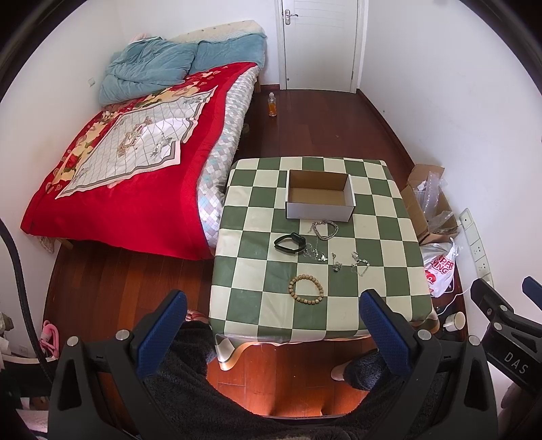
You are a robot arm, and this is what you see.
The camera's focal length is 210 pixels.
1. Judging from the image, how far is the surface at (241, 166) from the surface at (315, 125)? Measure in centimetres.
About 119.4 cm.
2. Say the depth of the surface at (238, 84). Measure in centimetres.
About 109.7 cm.
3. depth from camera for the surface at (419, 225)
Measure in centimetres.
About 83.0 cm.
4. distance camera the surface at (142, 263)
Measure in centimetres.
About 97.0 cm.
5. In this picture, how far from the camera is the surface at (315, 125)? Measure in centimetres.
About 156.2 cm.
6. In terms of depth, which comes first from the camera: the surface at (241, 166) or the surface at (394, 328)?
The surface at (394, 328).
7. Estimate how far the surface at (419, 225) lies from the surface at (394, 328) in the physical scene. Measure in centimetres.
About 101.0 cm.
